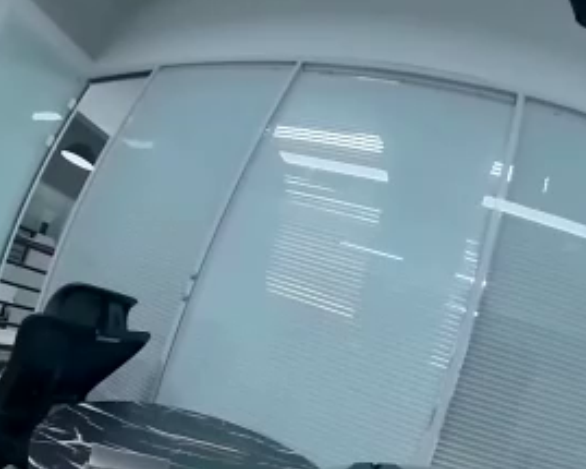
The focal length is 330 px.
**Question:** What's the depth to point (338, 313)? Tell me briefly.
**Answer:** 1.1m from the camera.

**Question:** Compute the depth of point (340, 116) in camera coordinates. Tell me briefly.
**Answer:** Around 1.5m.

**Question:** Tell me the distance from the viewpoint to point (101, 142). Tell me briefly.
**Answer:** Depth: 2.9m.

**Question:** Could you figure out which of point (149, 166) and point (567, 302) is farther away? Answer in a sentence.
**Answer:** My answer is point (149, 166).

**Question:** What's the depth to point (362, 452)? Tell me briefly.
**Answer:** Roughly 0.9m from the viewpoint.

**Question:** How far does the camera sit from point (369, 114)? Tell me briefly.
**Answer:** 1.5m from the camera.

**Question:** Say how far point (362, 452) is from point (149, 166). Tell me briefly.
**Answer:** Somewhere around 1.7m.

